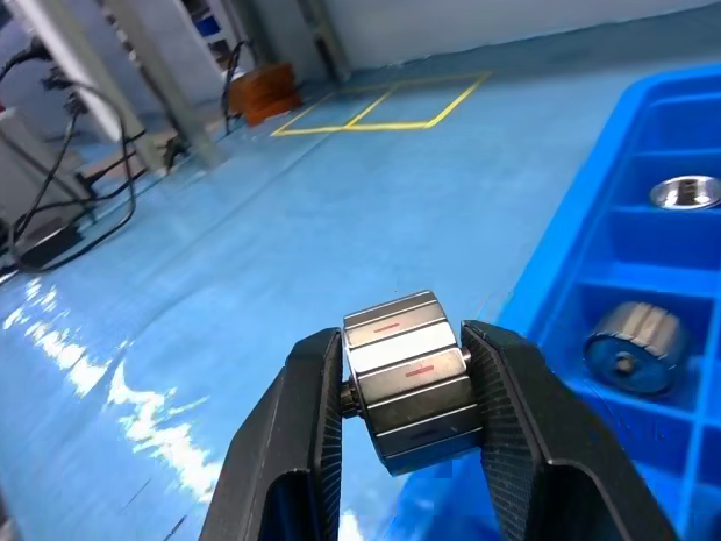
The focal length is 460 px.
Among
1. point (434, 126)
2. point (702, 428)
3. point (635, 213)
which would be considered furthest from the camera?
point (434, 126)

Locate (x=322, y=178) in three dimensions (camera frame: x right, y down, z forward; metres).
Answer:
(-0.040, -0.097, 0.487)

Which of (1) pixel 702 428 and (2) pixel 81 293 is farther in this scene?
(2) pixel 81 293

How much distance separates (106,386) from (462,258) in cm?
26.2

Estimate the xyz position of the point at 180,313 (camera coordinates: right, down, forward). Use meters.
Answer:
(-0.140, 0.034, 0.357)

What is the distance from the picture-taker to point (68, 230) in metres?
0.570

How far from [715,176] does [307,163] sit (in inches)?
15.52

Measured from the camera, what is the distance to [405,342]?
0.094 m

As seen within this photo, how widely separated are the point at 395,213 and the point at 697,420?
0.277m

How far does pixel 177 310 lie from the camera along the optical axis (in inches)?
14.22

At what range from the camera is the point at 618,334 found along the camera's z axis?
0.570 feet

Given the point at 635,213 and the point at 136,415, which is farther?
the point at 136,415

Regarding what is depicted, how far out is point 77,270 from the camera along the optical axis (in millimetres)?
489

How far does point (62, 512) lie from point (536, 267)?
0.895 feet

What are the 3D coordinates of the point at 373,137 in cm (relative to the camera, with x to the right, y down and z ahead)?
(1.6, -15.4, 53.4)

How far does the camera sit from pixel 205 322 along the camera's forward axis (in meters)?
0.336

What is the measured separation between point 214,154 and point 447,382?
24.72 inches

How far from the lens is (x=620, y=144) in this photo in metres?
0.231

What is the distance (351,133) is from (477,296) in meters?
0.356

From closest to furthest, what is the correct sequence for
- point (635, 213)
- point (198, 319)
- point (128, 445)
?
point (635, 213) → point (128, 445) → point (198, 319)

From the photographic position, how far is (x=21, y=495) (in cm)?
26.3

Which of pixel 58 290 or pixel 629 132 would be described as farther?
pixel 58 290

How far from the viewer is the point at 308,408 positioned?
2.76 inches
